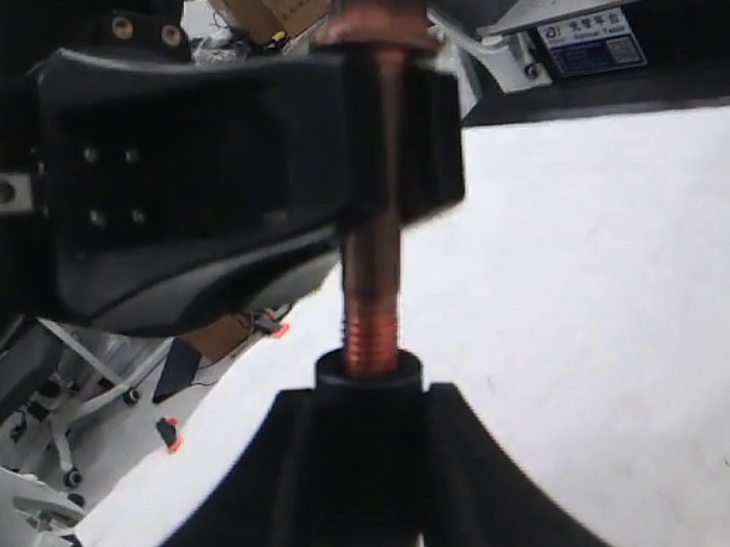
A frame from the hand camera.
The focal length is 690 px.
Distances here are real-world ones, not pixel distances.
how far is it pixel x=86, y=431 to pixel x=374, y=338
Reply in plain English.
The distance separating pixel x=86, y=431 and pixel x=374, y=338 is roughly 307.1 centimetres.
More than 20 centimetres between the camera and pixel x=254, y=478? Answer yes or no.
no
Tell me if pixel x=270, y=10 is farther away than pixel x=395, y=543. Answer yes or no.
yes
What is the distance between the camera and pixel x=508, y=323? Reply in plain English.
The distance between the lens and pixel x=508, y=323 is 51.5 centimetres.
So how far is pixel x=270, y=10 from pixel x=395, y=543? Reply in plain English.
The vector from pixel x=270, y=10 to pixel x=395, y=543 has a length of 242.2 centimetres.
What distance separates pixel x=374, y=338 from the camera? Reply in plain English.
From the viewpoint of this photo, pixel x=374, y=338 is 10.7 centimetres away.
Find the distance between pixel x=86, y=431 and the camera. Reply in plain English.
The camera sees pixel x=86, y=431 at a depth of 288.3 centimetres.
